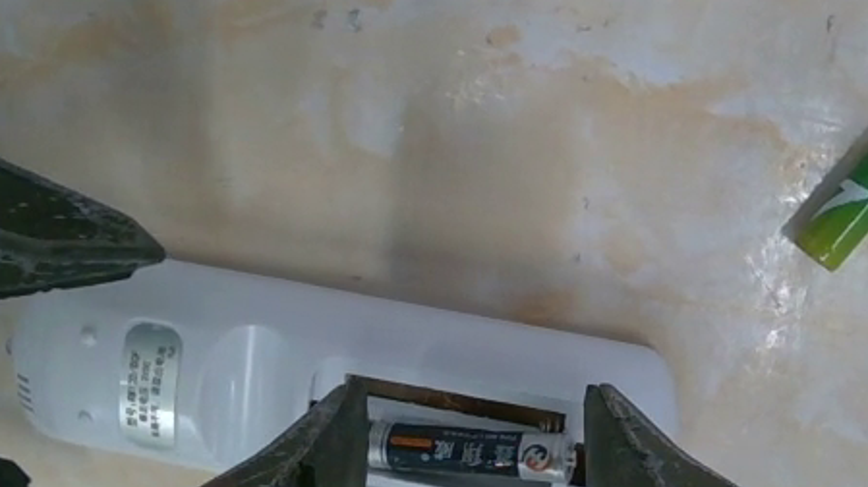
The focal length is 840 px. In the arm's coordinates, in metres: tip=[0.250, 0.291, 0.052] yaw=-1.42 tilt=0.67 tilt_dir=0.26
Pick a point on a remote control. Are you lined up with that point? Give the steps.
Remote control: pixel (258, 370)
Going straight down, the gripper lands at: (487, 362)
Error right in the image: about -0.047 m
Error up in the image: about -0.002 m
Image right, in the arm's axes = (cos(yaw), sin(yaw)) = (cos(-1.42), sin(-1.42)) = (0.150, -0.989)
Image up, in the arm's axes = (-sin(yaw), cos(yaw)) = (0.989, 0.150)
Move = error right * image right + error up * image up = -0.047 * (0.150, -0.989) + (-0.002) * (0.989, 0.150) = (-0.009, 0.046) m
New position = tip + move = (0.250, 0.291) + (-0.009, 0.046) = (0.241, 0.337) m
Length of the move = sqrt((-0.009)^2 + 0.046^2) = 0.047 m
Lined up (within 0.02 m)? 0.047 >= 0.02, so no
